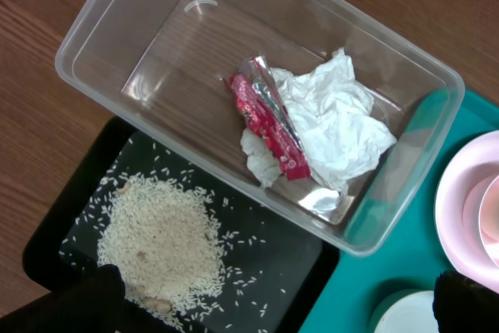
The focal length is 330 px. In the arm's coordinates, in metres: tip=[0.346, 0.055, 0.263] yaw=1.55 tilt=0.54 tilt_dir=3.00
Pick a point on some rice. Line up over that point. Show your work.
Rice: pixel (164, 238)
Where the gripper would land: (261, 217)
Offset right in the picture ≈ -0.105 m
Offset up in the picture ≈ -0.023 m
Picture right, in the arm's axes = (cos(yaw), sin(yaw)) = (cos(1.55), sin(1.55)) = (0.021, 1.000)
Picture up, in the arm's axes = (-sin(yaw), cos(yaw)) = (-1.000, 0.021)
Move = offset right * picture right + offset up * picture up = -0.105 * (0.021, 1.000) + (-0.023) * (-1.000, 0.021) = (0.021, -0.105) m
Target = tip + move = (0.346, 0.055) + (0.021, -0.105) = (0.367, -0.050) m
Length of the move = sqrt(0.021^2 + (-0.105)^2) = 0.107 m
Lined up before moving (within 0.02 m)? 0.107 >= 0.02, so no
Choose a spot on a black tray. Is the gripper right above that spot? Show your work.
Black tray: pixel (280, 258)
Where the gripper would land: (261, 217)
Offset right in the picture ≈ 0.021 m
Offset up in the picture ≈ -0.045 m
Picture right, in the arm's axes = (cos(yaw), sin(yaw)) = (cos(1.55), sin(1.55)) = (0.021, 1.000)
Picture up, in the arm's axes = (-sin(yaw), cos(yaw)) = (-1.000, 0.021)
Move = offset right * picture right + offset up * picture up = 0.021 * (0.021, 1.000) + (-0.045) * (-1.000, 0.021) = (0.045, 0.020) m
Target = tip + move = (0.346, 0.055) + (0.045, 0.020) = (0.391, 0.075) m
Length of the move = sqrt(0.045^2 + 0.020^2) = 0.049 m
Lined up (within 0.02 m)? 0.049 >= 0.02, so no
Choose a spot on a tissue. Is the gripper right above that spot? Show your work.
Tissue: pixel (335, 117)
Where the gripper would land: (261, 217)
Offset right in the picture ≈ 0.073 m
Offset up in the picture ≈ 0.107 m
Picture right, in the arm's axes = (cos(yaw), sin(yaw)) = (cos(1.55), sin(1.55)) = (0.021, 1.000)
Picture up, in the arm's axes = (-sin(yaw), cos(yaw)) = (-1.000, 0.021)
Move = offset right * picture right + offset up * picture up = 0.073 * (0.021, 1.000) + 0.107 * (-1.000, 0.021) = (-0.105, 0.075) m
Target = tip + move = (0.346, 0.055) + (-0.105, 0.075) = (0.241, 0.130) m
Length of the move = sqrt((-0.105)^2 + 0.075^2) = 0.129 m
Lined up (within 0.02 m)? 0.129 >= 0.02, so no
